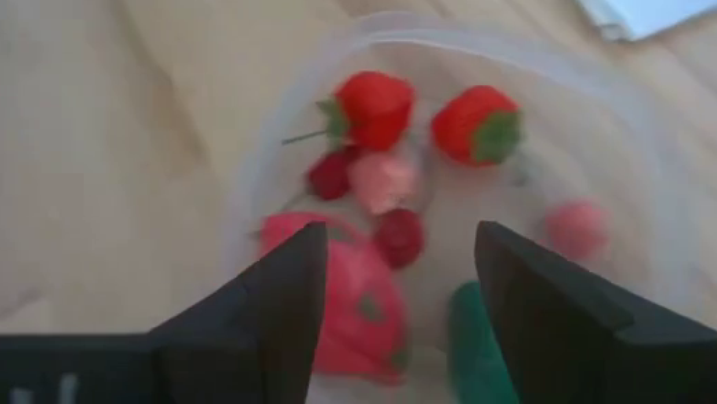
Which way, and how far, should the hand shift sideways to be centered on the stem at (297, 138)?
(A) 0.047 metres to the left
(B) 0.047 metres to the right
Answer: A
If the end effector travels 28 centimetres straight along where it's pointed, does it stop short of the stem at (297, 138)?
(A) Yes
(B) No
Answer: B
